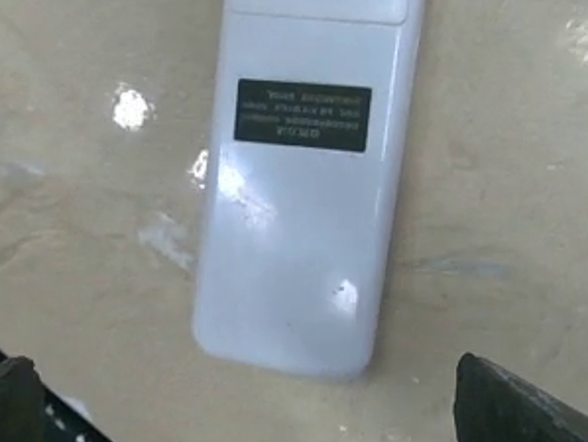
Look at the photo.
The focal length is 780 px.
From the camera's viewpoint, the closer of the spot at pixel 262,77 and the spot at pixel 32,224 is the spot at pixel 262,77.
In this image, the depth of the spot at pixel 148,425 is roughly 0.252 m.
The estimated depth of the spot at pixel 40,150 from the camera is 0.252 m.
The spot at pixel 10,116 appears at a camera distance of 0.253 m.
